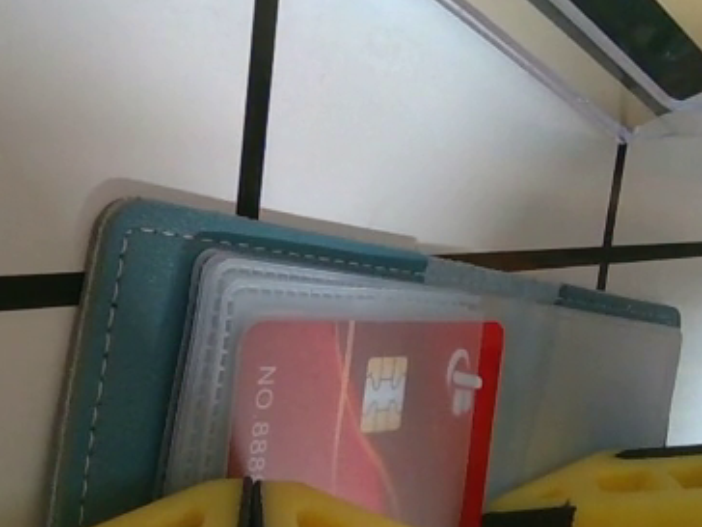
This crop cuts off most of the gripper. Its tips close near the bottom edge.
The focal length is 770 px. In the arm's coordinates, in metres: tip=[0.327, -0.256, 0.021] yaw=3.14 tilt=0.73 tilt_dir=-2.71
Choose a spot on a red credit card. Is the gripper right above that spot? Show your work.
Red credit card: pixel (373, 414)
Where the gripper would land: (188, 477)
Offset right in the picture ≈ 0.023 m
Offset up in the picture ≈ 0.007 m
Picture right, in the arm's axes = (cos(yaw), sin(yaw)) = (cos(3.14), sin(3.14)) = (-1.000, 0.002)
Picture up, in the arm's axes = (-sin(yaw), cos(yaw)) = (-0.002, -1.000)
Move = offset right × picture right + offset up × picture up = 0.023 × (-1.000, 0.002) + 0.007 × (-0.002, -1.000) = (-0.023, -0.007) m
Goal = tip + move = (0.327, -0.256) + (-0.023, -0.007) = (0.304, -0.263) m
Length of the move = √((-0.023)² + (-0.007)²) = 0.024 m
Lined up (within 0.02 m)? 0.024 ≥ 0.02, so no
